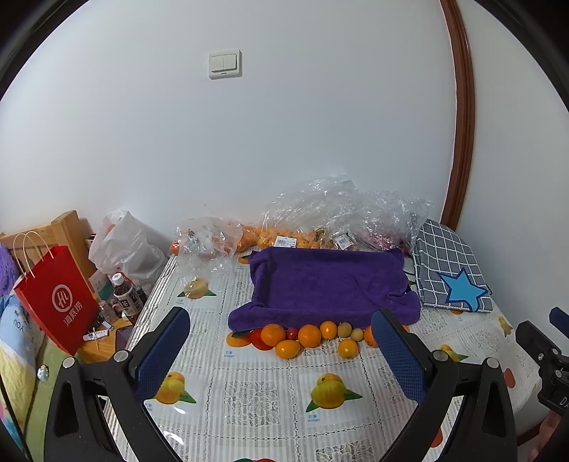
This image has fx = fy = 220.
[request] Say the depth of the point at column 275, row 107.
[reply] 50.4 centimeters
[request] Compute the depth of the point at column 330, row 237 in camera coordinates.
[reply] 58.1 centimeters
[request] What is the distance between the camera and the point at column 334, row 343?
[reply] 35.0 centimeters
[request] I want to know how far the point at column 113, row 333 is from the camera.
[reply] 49.1 centimeters
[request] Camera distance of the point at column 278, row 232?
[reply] 60.4 centimeters
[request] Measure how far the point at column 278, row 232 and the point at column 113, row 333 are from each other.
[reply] 61.2 centimeters
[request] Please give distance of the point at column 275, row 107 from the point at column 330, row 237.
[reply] 38.8 centimeters
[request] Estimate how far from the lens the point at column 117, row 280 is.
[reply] 41.6 centimeters
